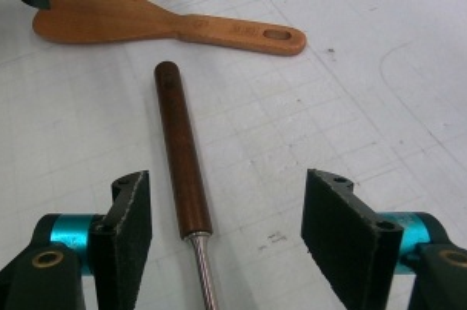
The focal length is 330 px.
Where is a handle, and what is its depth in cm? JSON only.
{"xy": [192, 211], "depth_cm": 17.1}
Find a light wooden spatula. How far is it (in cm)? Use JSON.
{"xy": [79, 20], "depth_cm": 27.2}
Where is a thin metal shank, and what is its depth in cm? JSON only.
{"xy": [197, 238], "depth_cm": 17.0}
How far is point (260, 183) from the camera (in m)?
0.190
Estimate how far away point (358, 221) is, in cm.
7.5
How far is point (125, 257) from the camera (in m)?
0.077
